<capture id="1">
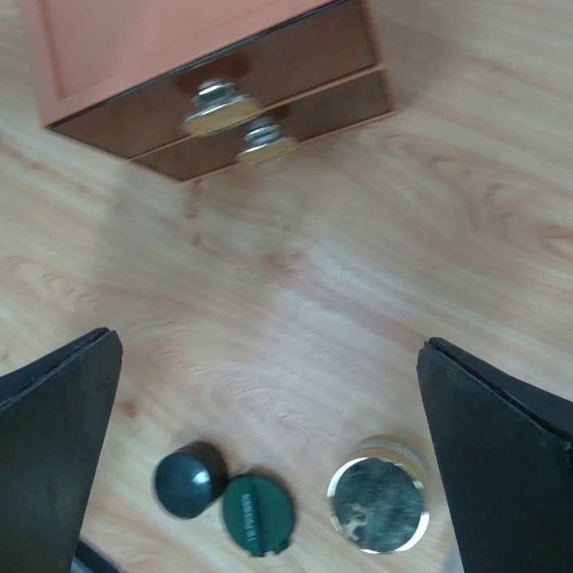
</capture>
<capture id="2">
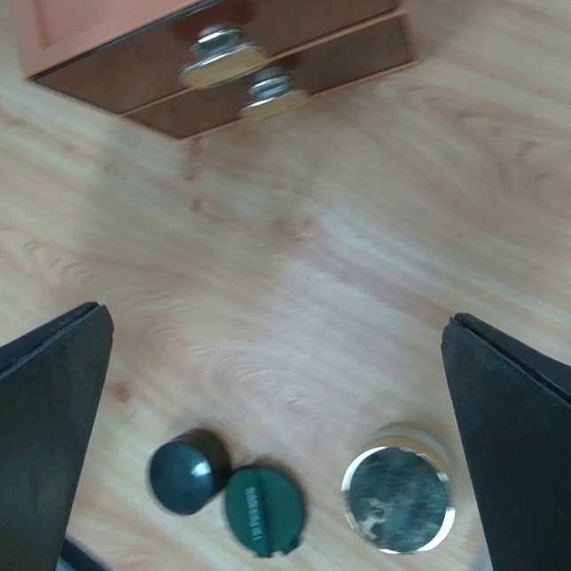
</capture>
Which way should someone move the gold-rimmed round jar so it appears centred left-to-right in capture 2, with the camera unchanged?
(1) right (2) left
2
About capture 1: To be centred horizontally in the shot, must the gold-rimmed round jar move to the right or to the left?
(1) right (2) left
2
